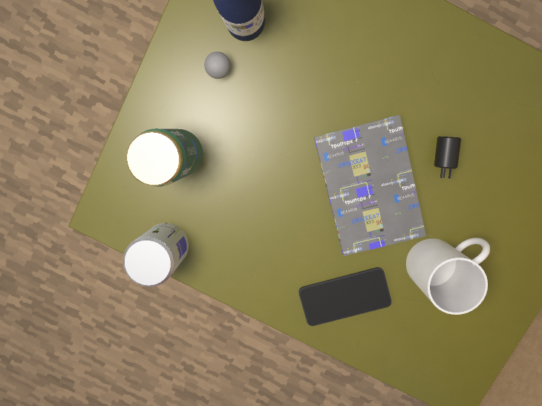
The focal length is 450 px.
how far apart the can @ x=155, y=254 and the spot at x=32, y=375
Answer in cm.
About 135cm apart.
Depth estimate for the mug @ x=453, y=277, please. Answer in cm.
Its depth is about 74cm.
For this image, determine the depth of the book @ x=370, y=185. Answer in cm.
The book @ x=370, y=185 sits about 72cm away.
Who is nearer to the camera, the can @ x=155, y=254 or the spot at x=18, y=280?
The can @ x=155, y=254 is closer.
Could you estimate how far the spot at x=526, y=243 is from the camera (cm)?
That's 74cm.
I'd like the distance from the camera to the spot at x=490, y=181. Answer in cm.
That's 72cm.
